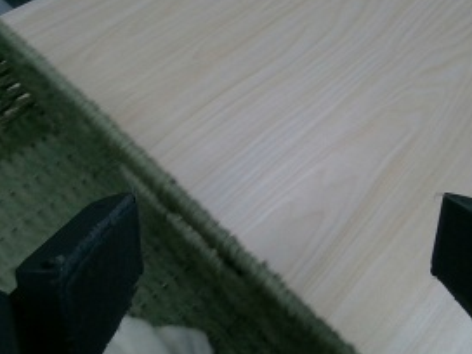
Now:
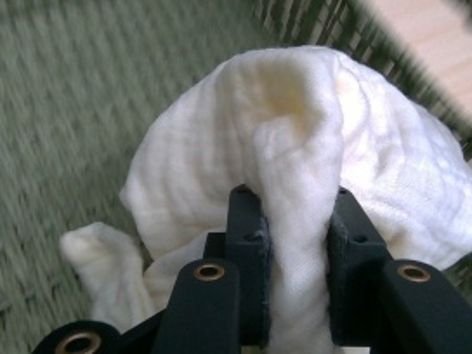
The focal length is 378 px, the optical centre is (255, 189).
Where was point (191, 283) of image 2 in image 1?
on the gripper
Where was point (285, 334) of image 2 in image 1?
out of view
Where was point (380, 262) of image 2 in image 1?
on the gripper
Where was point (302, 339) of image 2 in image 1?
out of view
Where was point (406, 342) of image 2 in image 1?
on the gripper
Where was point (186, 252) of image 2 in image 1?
out of view
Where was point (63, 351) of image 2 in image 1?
on the gripper
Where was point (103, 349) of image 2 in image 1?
on the gripper
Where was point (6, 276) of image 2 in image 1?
out of view
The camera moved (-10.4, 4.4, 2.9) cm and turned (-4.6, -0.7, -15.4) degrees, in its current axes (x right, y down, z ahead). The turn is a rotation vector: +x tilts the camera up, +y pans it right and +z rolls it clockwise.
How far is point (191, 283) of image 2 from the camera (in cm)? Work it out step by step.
In image 1: it moves with the camera, so can't triangulate
Estimated depth ≈ 6.8 cm
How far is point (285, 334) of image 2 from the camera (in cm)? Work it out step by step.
In image 1: out of view, so can't triangulate
Estimated depth ≈ 8.5 cm
